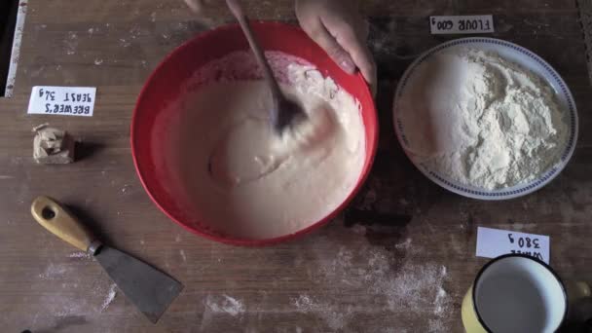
distance camera the white ceramic plate near column 524, row 62
Use a full sentence. By my estimate, the white ceramic plate near column 524, row 62 is 0.888m from the camera.
distance camera the putty knife near column 111, row 259
Use a full sentence. By my estimate, the putty knife near column 111, row 259 is 0.846m from the camera.
distance camera point column 423, row 249
Use a full sentence. By my estimate, point column 423, row 249 is 0.841m from the camera.
distance camera the pile of flour near column 481, row 119
Use a full sentence. By my estimate, the pile of flour near column 481, row 119 is 0.840m from the camera.
